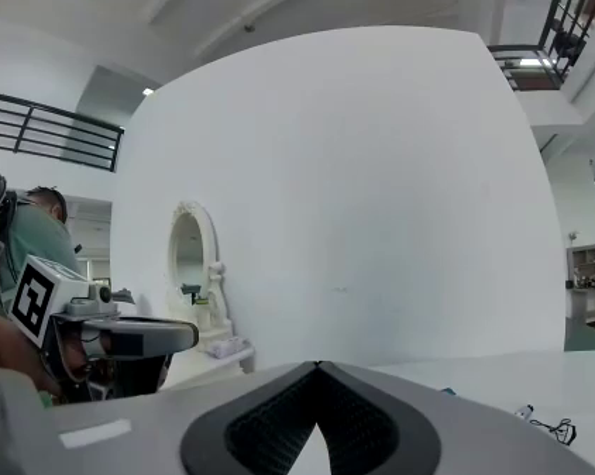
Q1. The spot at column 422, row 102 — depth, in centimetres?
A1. roughly 66.7 centimetres

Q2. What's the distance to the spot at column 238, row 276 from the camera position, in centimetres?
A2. roughly 104.3 centimetres

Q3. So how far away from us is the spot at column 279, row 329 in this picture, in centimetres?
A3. roughly 88.1 centimetres

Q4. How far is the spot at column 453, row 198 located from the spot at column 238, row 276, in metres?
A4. roughly 0.973 metres

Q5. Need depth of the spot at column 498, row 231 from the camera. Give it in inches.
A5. roughly 19.6 inches

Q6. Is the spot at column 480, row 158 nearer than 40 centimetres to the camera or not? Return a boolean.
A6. false

